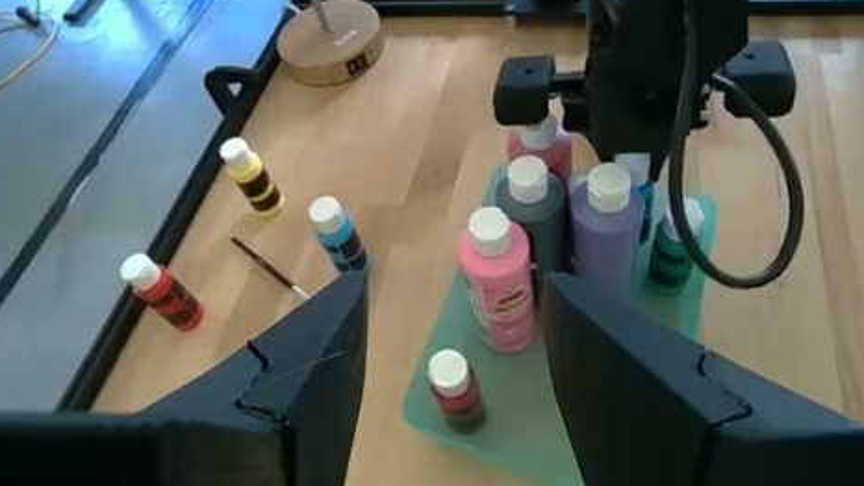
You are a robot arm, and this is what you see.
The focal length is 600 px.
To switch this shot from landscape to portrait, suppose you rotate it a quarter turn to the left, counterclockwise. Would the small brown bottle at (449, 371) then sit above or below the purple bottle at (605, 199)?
Below

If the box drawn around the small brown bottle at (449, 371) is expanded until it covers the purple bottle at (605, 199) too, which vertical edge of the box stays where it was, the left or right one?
Left

